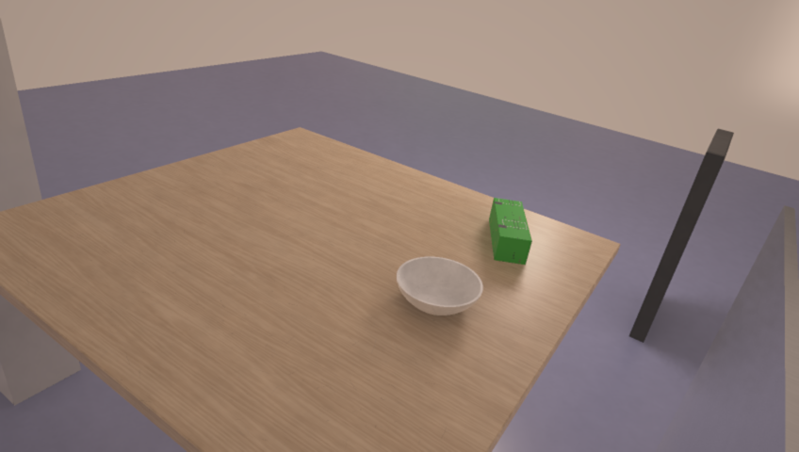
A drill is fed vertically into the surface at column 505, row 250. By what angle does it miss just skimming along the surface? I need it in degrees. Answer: 0
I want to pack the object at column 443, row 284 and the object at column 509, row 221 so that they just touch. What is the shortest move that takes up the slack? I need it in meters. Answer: 0.143
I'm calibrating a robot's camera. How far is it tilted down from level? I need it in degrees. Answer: 28
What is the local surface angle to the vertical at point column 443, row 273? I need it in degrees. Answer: 40
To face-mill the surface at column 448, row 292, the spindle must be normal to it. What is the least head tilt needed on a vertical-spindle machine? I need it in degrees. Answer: 1
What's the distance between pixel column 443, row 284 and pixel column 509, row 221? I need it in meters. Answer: 0.267
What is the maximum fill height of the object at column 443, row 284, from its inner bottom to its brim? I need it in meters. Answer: 0.043
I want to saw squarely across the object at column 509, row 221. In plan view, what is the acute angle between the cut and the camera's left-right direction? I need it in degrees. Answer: 2
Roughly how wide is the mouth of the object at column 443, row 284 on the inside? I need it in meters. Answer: 0.160
